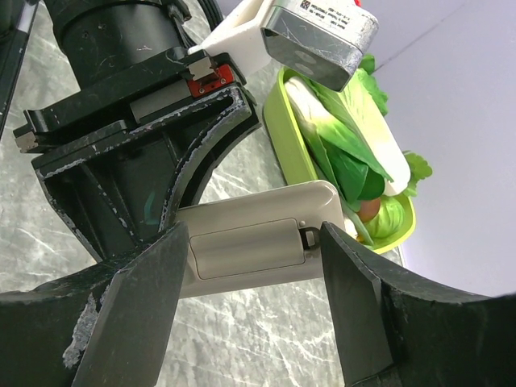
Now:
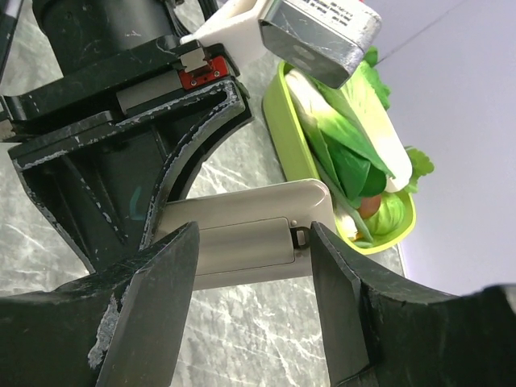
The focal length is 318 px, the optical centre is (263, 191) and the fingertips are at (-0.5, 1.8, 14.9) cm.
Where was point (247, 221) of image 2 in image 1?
[255, 223]
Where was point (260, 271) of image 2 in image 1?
[269, 273]
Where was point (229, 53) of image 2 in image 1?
[234, 61]
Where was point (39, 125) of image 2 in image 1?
[59, 136]
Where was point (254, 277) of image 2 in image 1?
[263, 280]
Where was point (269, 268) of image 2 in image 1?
[279, 270]
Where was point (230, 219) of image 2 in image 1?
[238, 222]
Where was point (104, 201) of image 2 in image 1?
[120, 207]
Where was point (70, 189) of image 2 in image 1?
[88, 196]
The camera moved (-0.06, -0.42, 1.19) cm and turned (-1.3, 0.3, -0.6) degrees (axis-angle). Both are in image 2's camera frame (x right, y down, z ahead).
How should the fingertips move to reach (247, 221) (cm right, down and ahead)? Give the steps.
In image 1: (255, 223)
Lens distortion: small
Corrected for the turn = (255, 223) rotated by (1.3, -0.3, 0.6) degrees = (253, 216)
Disparity in x = 253 - 247 = 6 px, too small to triangulate
Depth: about 15.3 cm
Right of the camera = (x - centre x) * depth / focal length = (247 - 263) * 15.3 / 318 = -0.8 cm
Down from the camera = (y - centre y) * depth / focal length = (221 - 191) * 15.3 / 318 = 1.4 cm
Offset = (right, down, depth) - fingertips = (-0.8, 1.4, 15.3) - (-0.5, 1.8, 14.9) = (-0.3, -0.4, 0.4) cm
If I closed now, would that point be between the fingertips? maybe
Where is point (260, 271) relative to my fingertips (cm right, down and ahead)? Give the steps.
In image 1: (269, 273)
Lens distortion: small
Corrected for the turn = (269, 273) rotated by (1.3, -0.3, 0.6) degrees = (266, 265)
Disparity in x = 266 - 260 = 6 px, too small to triangulate
Depth: about 15.6 cm
Right of the camera = (x - centre x) * depth / focal length = (260 - 263) * 15.6 / 318 = -0.1 cm
Down from the camera = (y - centre y) * depth / focal length = (271 - 191) * 15.6 / 318 = 3.9 cm
Offset = (right, down, depth) - fingertips = (-0.1, 3.9, 15.6) - (-0.5, 1.8, 14.9) = (0.4, 2.1, 0.7) cm
If I closed now, would that point be between the fingertips? no
